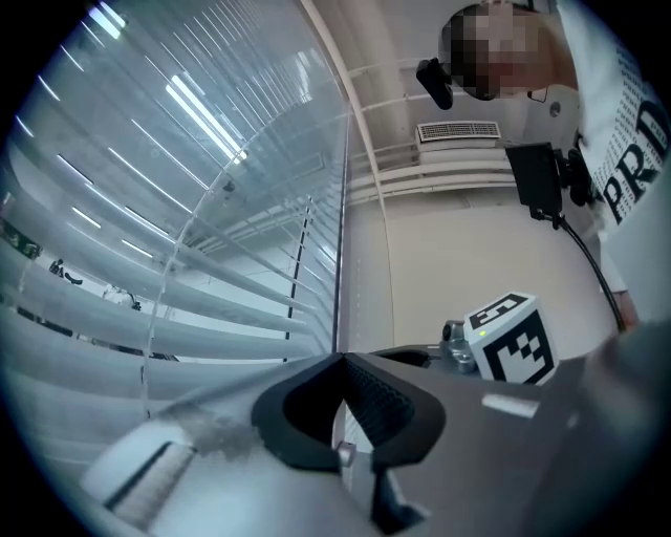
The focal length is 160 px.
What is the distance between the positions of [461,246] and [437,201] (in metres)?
0.745

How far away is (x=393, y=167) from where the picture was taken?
1.799 m

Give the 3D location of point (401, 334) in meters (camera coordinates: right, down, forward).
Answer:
(0.606, 0.612, 1.371)

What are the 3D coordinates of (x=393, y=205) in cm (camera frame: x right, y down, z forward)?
(79.7, -90.0, 205.6)

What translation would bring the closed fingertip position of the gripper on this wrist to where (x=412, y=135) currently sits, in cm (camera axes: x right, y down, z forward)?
(96.5, -177.0, 145.0)

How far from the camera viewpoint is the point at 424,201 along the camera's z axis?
191.6cm

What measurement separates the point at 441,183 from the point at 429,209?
0.392 metres

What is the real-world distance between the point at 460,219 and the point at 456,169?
0.611 metres

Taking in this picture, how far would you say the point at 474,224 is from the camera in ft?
5.030

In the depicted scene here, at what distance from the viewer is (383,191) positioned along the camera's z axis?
1719 millimetres

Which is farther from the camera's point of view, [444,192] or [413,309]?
[444,192]

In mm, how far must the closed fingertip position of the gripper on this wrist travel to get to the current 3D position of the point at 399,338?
1499

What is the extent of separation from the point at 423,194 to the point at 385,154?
2.546 feet

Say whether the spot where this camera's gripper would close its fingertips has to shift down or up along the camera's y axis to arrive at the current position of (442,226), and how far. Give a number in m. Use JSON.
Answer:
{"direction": "up", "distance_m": 0.580}

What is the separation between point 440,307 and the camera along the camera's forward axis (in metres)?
1.347

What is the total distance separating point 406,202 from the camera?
200.5 cm

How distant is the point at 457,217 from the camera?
5.421 feet

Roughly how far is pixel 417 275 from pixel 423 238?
18.85 inches

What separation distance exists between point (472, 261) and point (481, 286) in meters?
0.291

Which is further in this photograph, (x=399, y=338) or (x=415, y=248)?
(x=415, y=248)

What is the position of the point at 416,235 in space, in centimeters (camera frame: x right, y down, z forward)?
(95.8, -40.5, 175.6)

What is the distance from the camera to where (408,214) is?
1.917 metres

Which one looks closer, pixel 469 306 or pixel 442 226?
pixel 469 306

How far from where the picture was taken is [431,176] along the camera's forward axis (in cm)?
152.4
